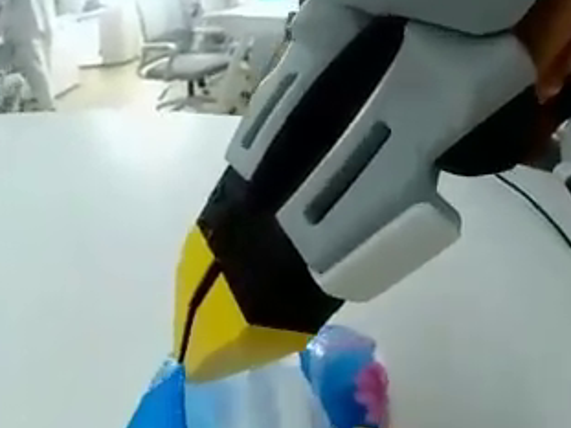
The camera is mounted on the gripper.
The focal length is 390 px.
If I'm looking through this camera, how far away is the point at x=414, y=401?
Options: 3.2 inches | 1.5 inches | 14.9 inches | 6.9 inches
6.9 inches
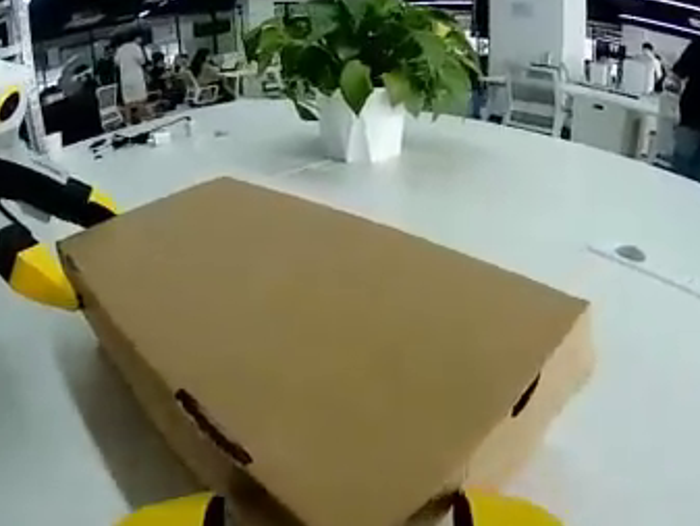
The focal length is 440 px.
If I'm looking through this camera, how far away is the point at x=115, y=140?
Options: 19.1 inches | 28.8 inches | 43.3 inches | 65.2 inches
43.3 inches
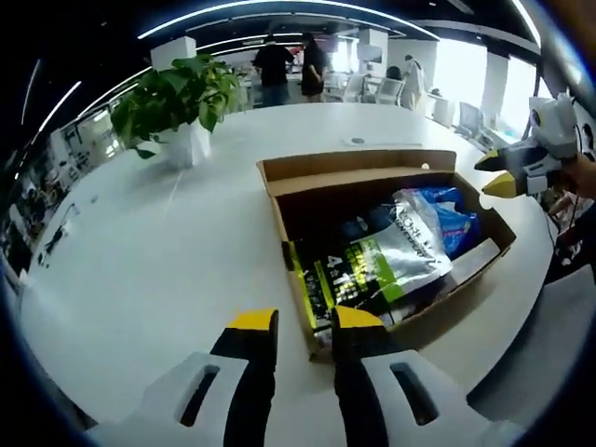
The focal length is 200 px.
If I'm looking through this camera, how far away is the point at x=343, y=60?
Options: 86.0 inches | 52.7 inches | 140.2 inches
140.2 inches
